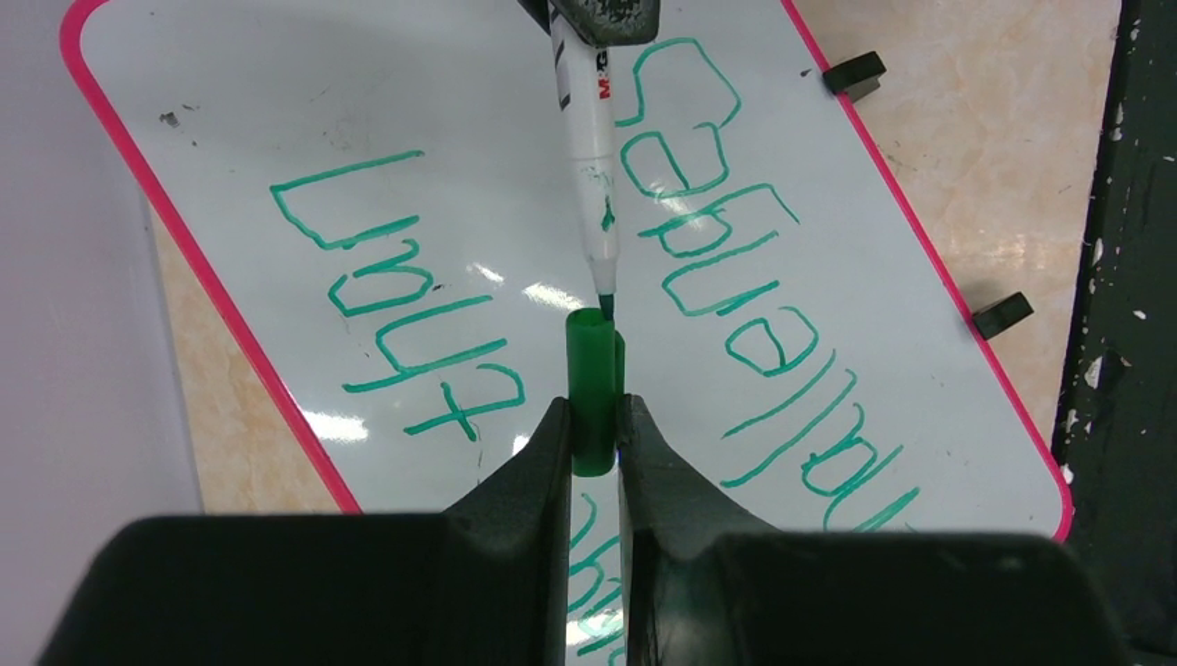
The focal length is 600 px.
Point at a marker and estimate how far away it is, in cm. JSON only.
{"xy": [582, 61], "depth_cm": 10.5}
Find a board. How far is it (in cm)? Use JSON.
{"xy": [336, 135], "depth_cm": 23.1}
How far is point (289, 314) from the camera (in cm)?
21.8
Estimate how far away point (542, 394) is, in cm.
24.0
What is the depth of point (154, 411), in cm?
58.1
